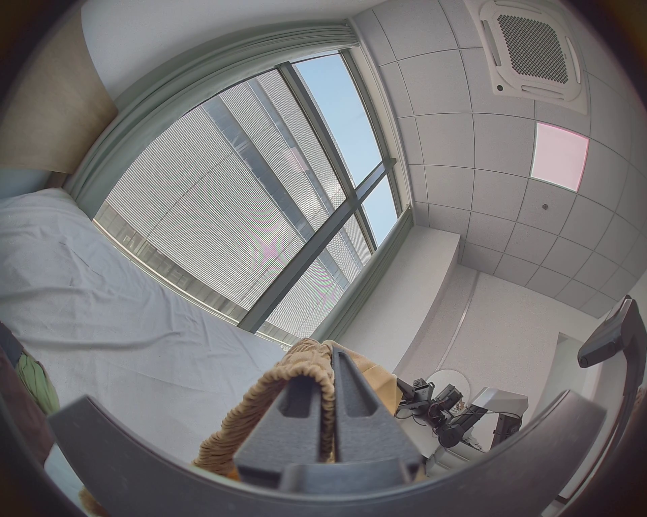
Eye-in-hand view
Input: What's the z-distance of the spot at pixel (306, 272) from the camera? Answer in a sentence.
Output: The depth of the spot at pixel (306, 272) is 1623 millimeters.
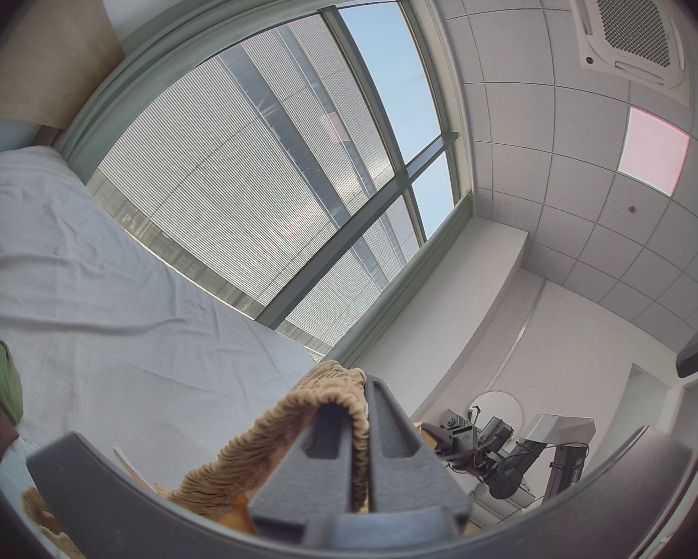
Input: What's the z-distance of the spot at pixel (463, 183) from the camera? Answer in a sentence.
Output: The depth of the spot at pixel (463, 183) is 2247 millimeters.
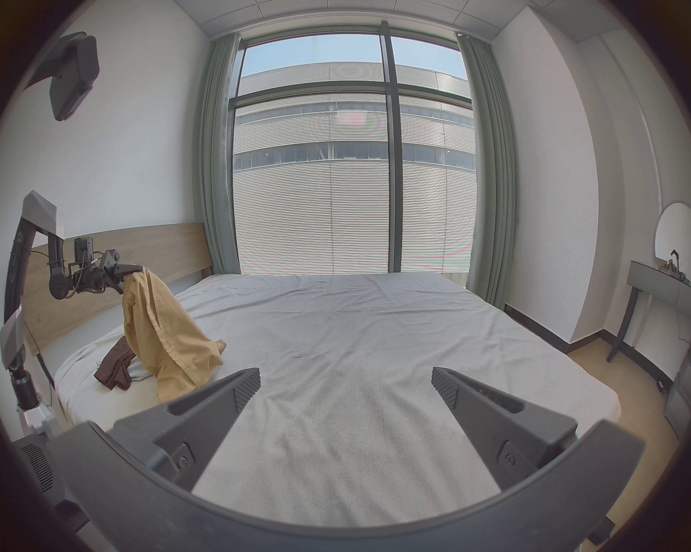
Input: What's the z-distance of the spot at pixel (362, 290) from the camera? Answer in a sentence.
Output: The depth of the spot at pixel (362, 290) is 1090 millimeters.
